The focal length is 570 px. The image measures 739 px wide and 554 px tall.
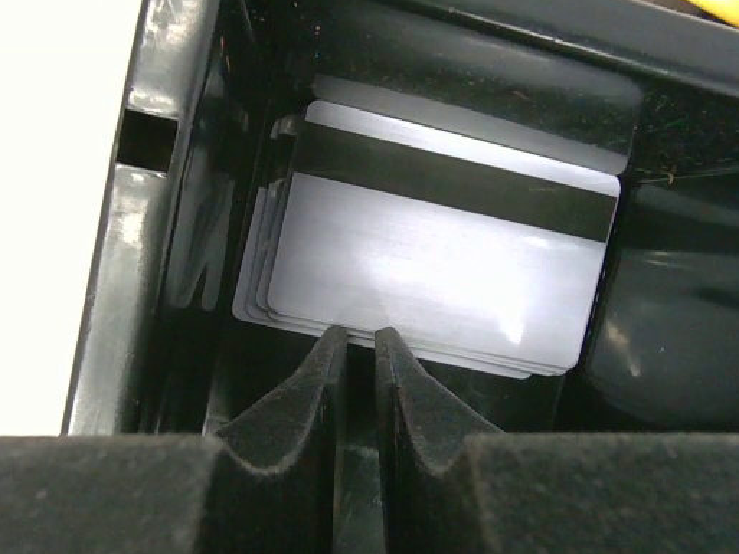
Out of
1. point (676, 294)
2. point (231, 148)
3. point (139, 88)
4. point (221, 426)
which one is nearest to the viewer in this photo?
point (139, 88)

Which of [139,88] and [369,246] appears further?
[369,246]

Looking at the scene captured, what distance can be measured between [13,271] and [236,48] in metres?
0.09

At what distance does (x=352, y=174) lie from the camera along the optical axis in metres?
0.14

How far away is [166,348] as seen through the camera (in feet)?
0.28

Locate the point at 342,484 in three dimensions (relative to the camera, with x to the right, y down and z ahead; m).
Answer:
(-0.007, 0.056, 0.151)

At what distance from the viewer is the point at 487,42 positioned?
0.09 m

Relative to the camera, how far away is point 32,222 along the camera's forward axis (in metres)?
0.14

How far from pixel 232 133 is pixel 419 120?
5.2cm

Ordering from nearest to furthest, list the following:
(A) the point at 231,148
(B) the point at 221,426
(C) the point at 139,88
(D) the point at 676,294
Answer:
(C) the point at 139,88 → (A) the point at 231,148 → (D) the point at 676,294 → (B) the point at 221,426

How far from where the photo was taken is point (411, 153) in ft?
0.46

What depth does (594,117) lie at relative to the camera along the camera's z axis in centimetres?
11.0

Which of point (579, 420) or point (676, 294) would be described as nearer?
point (676, 294)

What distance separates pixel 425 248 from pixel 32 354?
107 mm

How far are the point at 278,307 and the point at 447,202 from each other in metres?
0.05

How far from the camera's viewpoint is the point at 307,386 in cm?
10.1

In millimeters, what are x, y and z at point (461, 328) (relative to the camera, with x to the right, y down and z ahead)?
(24, 14, 148)

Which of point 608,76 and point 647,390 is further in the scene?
point 647,390

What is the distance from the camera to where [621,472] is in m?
0.03

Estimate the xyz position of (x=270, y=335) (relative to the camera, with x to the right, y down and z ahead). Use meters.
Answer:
(-0.025, 0.015, 0.144)

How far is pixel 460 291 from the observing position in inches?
5.77

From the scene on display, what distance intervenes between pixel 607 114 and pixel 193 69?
0.07 metres

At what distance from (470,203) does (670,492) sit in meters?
0.12
